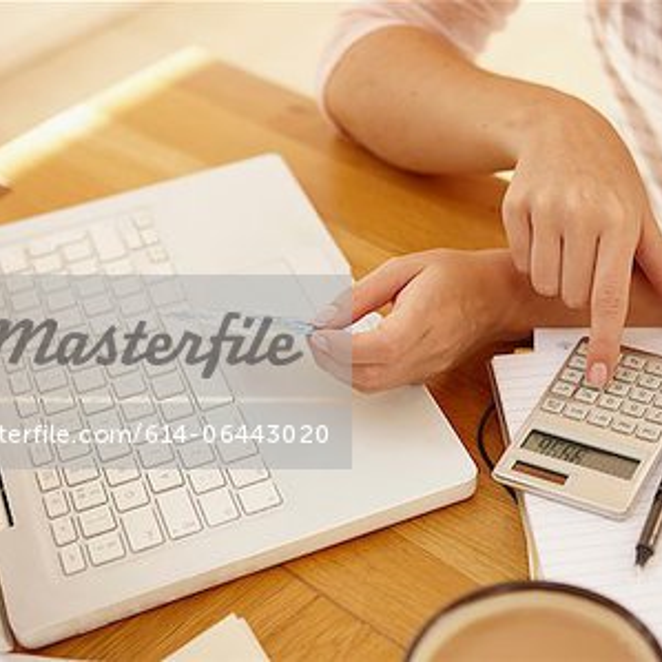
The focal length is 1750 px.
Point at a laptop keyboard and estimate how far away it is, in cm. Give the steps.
Location: (120, 397)
Endpoints: (58, 233), (173, 539)
Apparent size = sqrt((173 - 58)**2 + (539 - 233)**2) = 327 px
Physical size ~ 19.6 cm
Depth = focal length * physical size / apparent size = 1750 * 19.6 / 327 = 104.9 cm
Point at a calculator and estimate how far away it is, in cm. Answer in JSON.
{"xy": [601, 430], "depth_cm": 101.7}
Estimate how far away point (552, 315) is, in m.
1.108
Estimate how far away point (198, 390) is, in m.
1.065
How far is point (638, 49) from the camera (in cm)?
138.2
